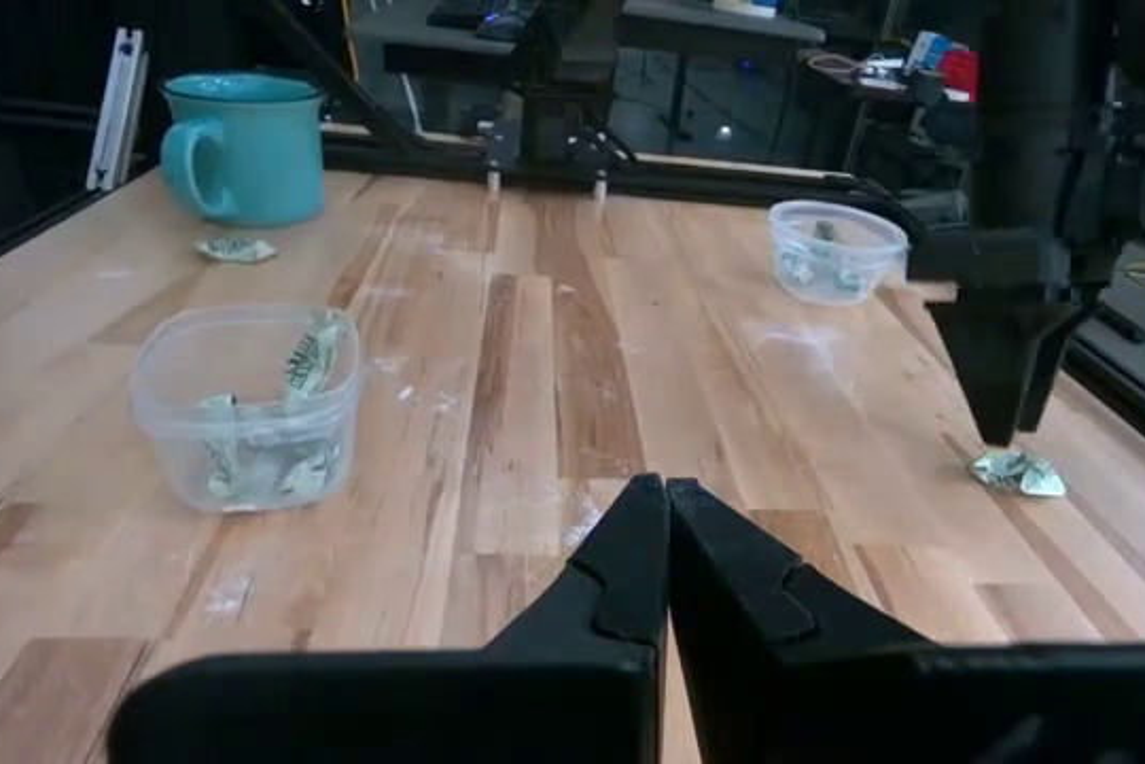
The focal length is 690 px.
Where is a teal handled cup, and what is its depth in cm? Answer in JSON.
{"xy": [244, 139], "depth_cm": 49.4}
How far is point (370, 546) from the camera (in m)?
0.276
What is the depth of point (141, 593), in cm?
24.5
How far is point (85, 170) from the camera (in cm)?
59.9
